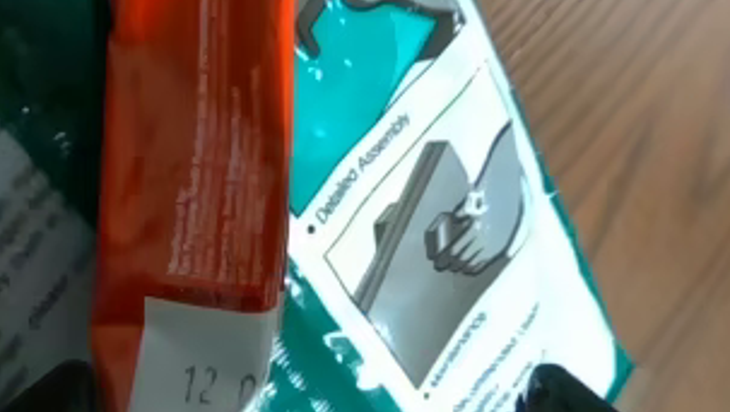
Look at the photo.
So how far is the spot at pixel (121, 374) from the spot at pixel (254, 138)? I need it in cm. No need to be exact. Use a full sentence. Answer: The distance from the spot at pixel (121, 374) to the spot at pixel (254, 138) is 3 cm.
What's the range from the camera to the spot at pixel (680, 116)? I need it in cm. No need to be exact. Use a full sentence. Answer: Measured from the camera, the spot at pixel (680, 116) is 25 cm away.
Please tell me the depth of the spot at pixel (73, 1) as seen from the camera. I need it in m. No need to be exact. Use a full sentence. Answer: Measured from the camera, the spot at pixel (73, 1) is 0.09 m away.
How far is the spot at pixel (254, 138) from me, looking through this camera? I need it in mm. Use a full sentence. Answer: The range from the camera to the spot at pixel (254, 138) is 88 mm.
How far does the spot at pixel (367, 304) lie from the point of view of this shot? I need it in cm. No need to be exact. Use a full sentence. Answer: The range from the camera to the spot at pixel (367, 304) is 14 cm.
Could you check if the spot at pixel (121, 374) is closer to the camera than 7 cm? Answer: No
